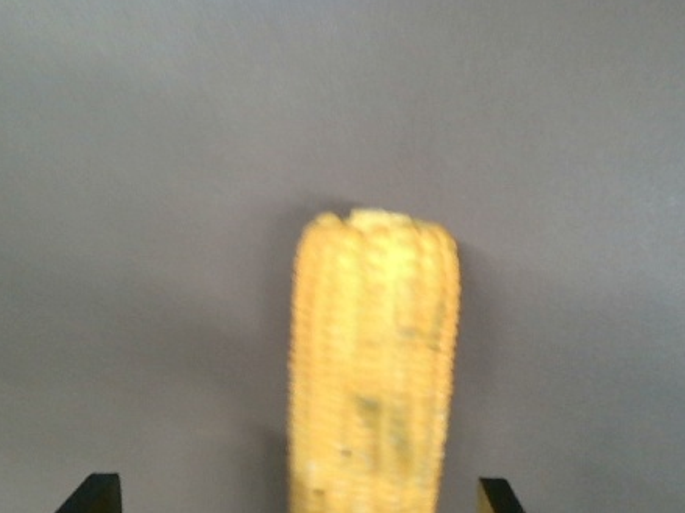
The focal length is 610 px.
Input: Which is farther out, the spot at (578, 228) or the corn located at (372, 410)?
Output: the spot at (578, 228)
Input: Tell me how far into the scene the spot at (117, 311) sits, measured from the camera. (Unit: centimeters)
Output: about 22.0 cm
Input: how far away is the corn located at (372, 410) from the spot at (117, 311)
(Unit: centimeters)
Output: about 10.6 cm
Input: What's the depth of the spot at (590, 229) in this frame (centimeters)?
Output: about 20.5 cm
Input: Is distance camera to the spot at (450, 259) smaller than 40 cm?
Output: yes
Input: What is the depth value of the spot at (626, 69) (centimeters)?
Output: about 19.6 cm
